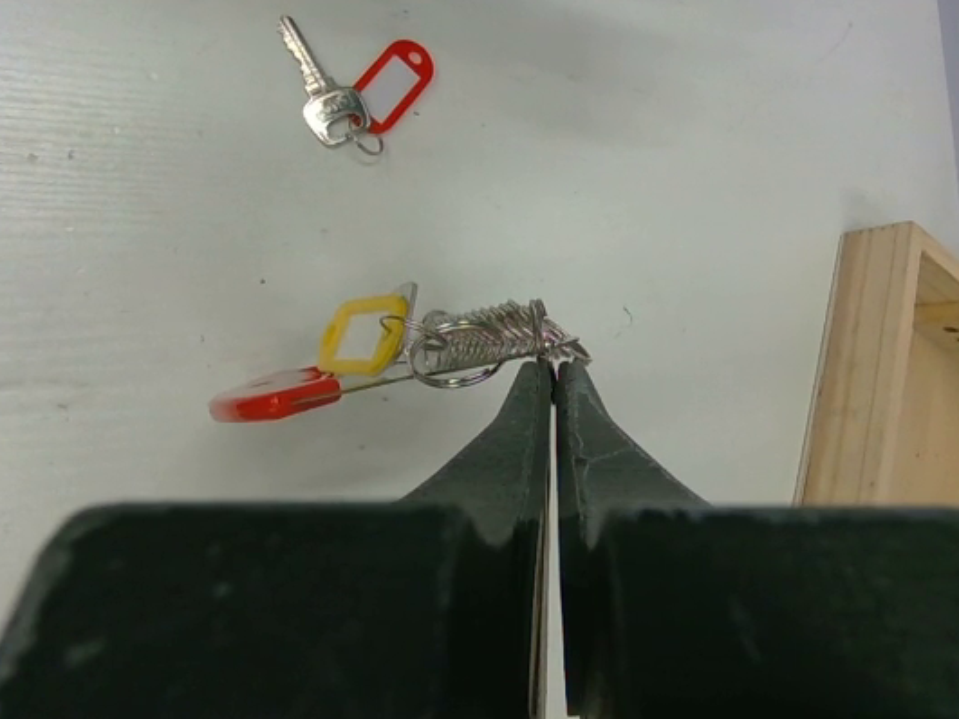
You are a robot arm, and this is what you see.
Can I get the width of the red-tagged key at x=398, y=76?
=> 0.022 m
